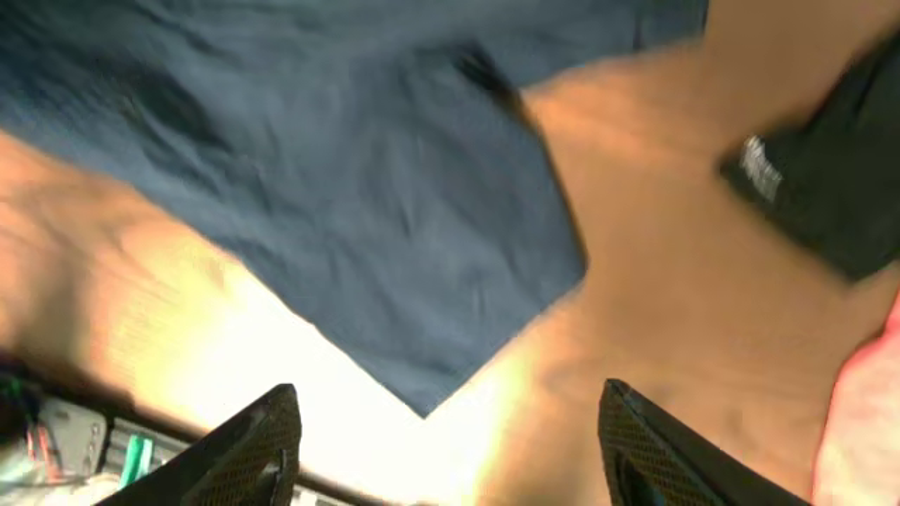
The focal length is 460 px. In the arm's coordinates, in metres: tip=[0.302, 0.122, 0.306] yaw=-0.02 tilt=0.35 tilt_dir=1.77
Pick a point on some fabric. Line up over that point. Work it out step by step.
Fabric: pixel (311, 120)
Going straight down, the gripper lands at: (475, 260)
Offset right in the picture ≈ -0.152 m
Offset up in the picture ≈ 0.126 m
Picture right, in the arm's axes = (cos(yaw), sin(yaw)) = (cos(-0.02), sin(-0.02)) = (1.000, -0.020)
Picture up, in the arm's axes = (-sin(yaw), cos(yaw)) = (0.020, 1.000)
Move = offset right · picture right + offset up · picture up = -0.152 · (1.000, -0.020) + 0.126 · (0.020, 1.000) = (-0.149, 0.129) m
New position = tip + move = (0.302, 0.122) + (-0.149, 0.129) = (0.153, 0.251) m
Length of the move = √((-0.149)² + 0.129²) = 0.197 m
Already lined up (within 0.02 m)? 0.197 ≥ 0.02, so no
